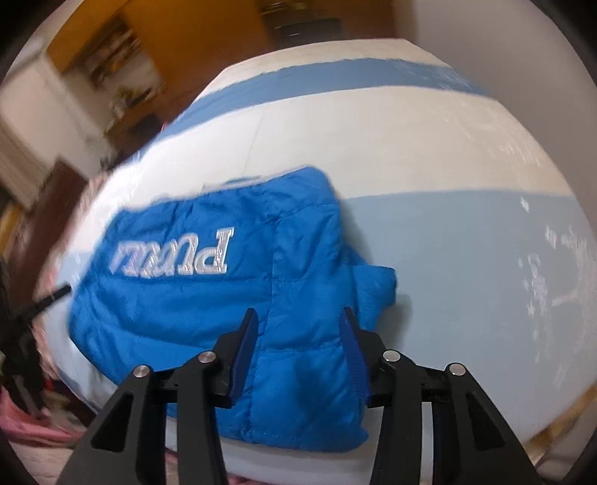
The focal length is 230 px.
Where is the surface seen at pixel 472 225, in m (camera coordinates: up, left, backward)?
(0.033, -0.208, -0.213)

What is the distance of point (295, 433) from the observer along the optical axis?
122 millimetres

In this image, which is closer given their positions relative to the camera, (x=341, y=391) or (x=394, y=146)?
(x=341, y=391)

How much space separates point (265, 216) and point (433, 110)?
405 millimetres

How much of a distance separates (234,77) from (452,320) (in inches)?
40.40

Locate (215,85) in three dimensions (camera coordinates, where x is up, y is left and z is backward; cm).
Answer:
(69.1, 33.6, -71.1)

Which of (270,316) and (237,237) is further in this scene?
(237,237)

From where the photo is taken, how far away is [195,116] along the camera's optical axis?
54.5 cm

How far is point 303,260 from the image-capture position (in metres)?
0.191

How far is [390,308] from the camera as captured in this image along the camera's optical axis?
0.650ft

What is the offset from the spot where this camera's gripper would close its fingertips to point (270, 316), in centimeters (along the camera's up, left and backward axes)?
(-1.4, 2.2, -4.8)

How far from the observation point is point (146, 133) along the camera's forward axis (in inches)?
77.57

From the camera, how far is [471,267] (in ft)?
0.627

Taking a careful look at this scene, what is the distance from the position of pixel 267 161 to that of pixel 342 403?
0.333 metres

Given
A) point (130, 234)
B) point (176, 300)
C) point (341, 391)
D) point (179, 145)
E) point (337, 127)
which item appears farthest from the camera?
point (179, 145)

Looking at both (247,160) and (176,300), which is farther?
(247,160)

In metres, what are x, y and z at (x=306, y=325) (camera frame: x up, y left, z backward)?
(-0.052, -0.006, -0.160)

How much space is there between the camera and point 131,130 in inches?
73.30

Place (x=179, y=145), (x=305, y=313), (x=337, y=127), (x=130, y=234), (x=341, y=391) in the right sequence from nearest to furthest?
(x=341, y=391) → (x=305, y=313) → (x=130, y=234) → (x=337, y=127) → (x=179, y=145)

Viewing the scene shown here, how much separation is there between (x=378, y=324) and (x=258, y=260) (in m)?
0.125

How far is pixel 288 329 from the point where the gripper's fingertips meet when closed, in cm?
4.0

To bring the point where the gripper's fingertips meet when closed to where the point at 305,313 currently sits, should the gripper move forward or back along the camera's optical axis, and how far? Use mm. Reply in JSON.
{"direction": "forward", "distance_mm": 36}

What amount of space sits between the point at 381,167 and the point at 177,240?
281 mm

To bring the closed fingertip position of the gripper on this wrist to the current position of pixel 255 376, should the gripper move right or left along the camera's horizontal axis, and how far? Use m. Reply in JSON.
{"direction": "left", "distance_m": 0.032}

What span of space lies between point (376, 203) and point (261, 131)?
27.2 cm

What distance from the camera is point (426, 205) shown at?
24.2cm

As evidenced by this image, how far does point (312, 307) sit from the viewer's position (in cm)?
16.6
